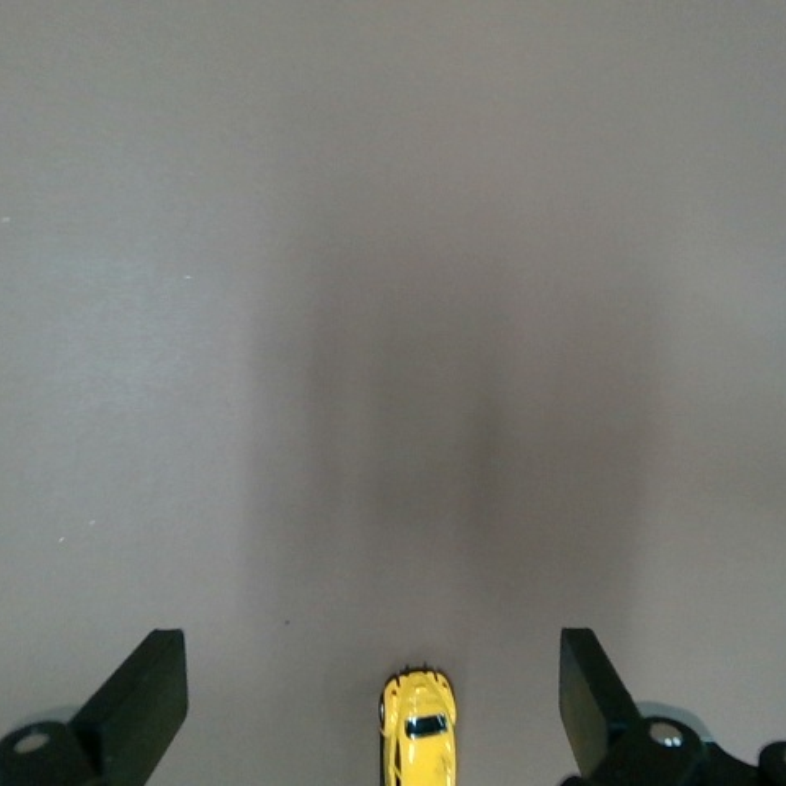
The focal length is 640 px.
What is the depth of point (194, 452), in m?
0.36
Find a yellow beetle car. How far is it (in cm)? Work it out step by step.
Location: (418, 704)
Opposite edges: (380, 725), (454, 725)
Apparent size = 454 - 380 = 74 px
Physical size: about 4.5 cm
Depth = focal length * physical size / apparent size = 640 * 4.5 / 74 = 38.9 cm
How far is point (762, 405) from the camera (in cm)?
46.3
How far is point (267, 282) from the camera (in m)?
0.36
